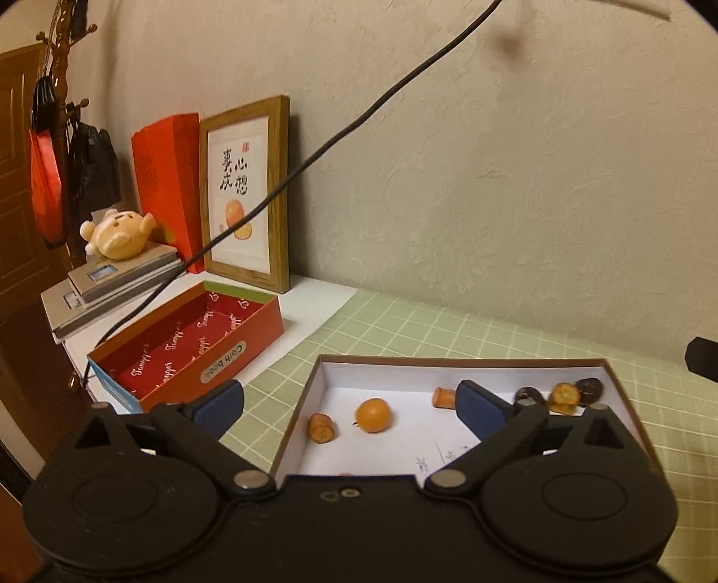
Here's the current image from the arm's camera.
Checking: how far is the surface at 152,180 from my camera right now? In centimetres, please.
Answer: 63.4
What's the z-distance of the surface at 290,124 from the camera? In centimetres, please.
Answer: 50.7
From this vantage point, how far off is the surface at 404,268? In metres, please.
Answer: 0.522
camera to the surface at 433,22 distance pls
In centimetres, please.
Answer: 31.7
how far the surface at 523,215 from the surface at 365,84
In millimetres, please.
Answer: 290
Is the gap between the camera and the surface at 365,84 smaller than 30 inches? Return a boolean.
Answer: True
